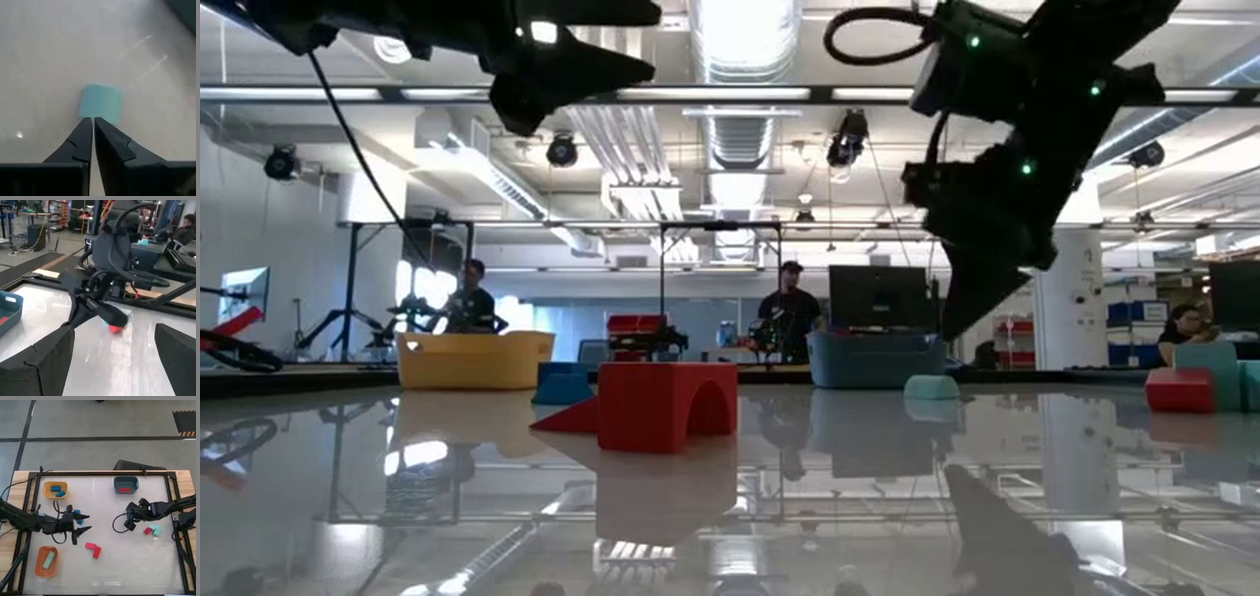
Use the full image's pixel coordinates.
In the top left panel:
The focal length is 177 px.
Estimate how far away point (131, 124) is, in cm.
16.8
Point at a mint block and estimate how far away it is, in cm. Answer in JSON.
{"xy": [101, 101], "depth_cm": 15.9}
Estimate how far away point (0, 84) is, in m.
0.16
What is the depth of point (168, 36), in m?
0.19
